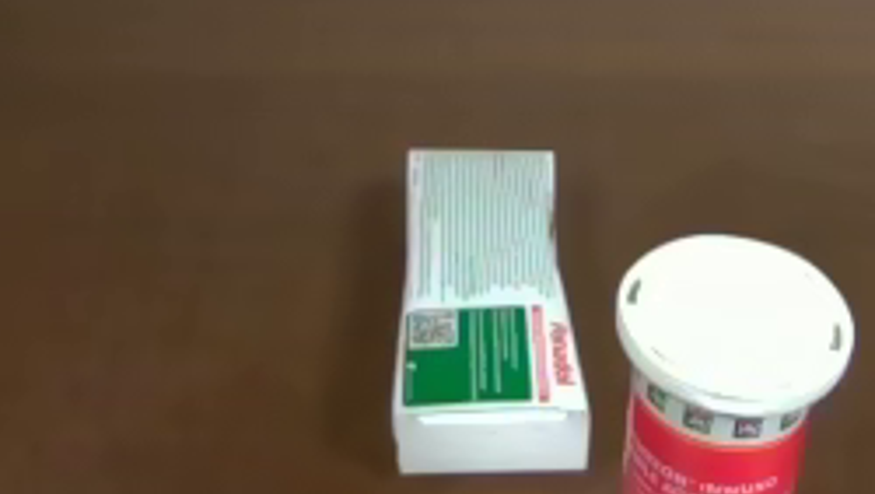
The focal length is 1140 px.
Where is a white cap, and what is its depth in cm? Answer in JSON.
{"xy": [733, 320], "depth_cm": 16.2}
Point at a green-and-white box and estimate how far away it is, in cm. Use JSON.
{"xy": [491, 408], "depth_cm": 29.4}
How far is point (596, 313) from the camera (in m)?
0.365
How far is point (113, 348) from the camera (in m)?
0.349
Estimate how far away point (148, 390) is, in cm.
33.4
